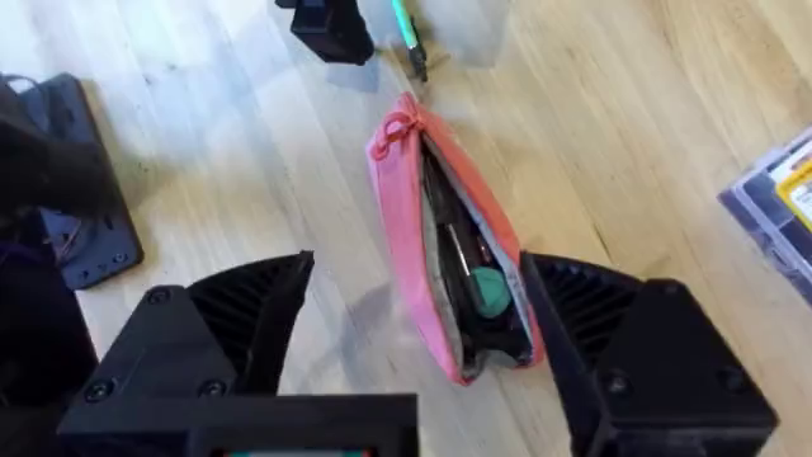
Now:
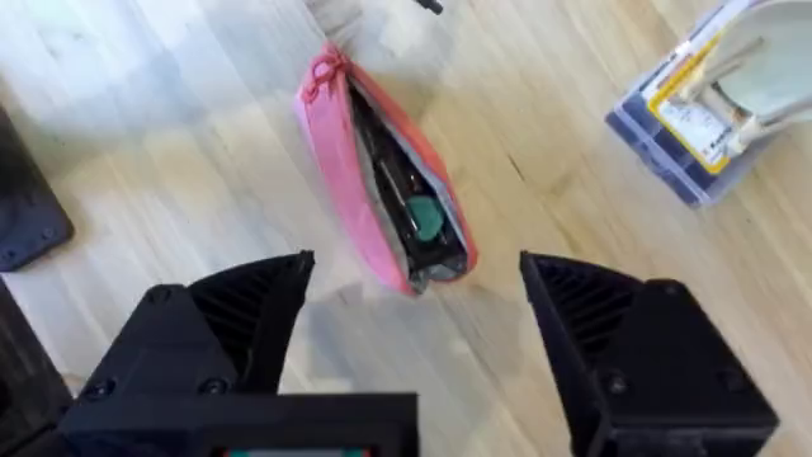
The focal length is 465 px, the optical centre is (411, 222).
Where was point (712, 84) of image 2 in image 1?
out of view
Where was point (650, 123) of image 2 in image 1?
[777, 211]
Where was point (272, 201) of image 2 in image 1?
[332, 249]
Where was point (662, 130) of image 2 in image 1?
[794, 221]
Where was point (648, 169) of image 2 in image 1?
[770, 264]
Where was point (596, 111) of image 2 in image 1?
[709, 186]
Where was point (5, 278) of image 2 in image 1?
[78, 295]
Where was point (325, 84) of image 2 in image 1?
[397, 142]
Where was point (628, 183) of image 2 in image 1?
[740, 276]
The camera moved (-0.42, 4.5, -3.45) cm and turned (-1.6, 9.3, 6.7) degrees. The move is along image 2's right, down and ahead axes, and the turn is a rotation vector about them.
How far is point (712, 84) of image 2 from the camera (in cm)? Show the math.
Match in image 1: out of view, so can't triangulate
Depth ≈ 44.4 cm
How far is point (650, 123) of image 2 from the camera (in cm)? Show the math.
Match in image 1: (777, 211)
Lens distortion: small
Without the rotation = (777, 211) rotated by (1.6, -9.3, -6.7) degrees = (665, 166)
Shift in y = 166 − 123 = 43 px
Pixels from centre = 166 − 222 = -56 px
Depth = (focal length × move down − pixels from centre × move ahead) / shift = (465 × 4.5 − (-56) × (-3.45)) / 43 = (2092.5 − 193.2) / 43 = 1899.3 / 43 = 44.2 cm
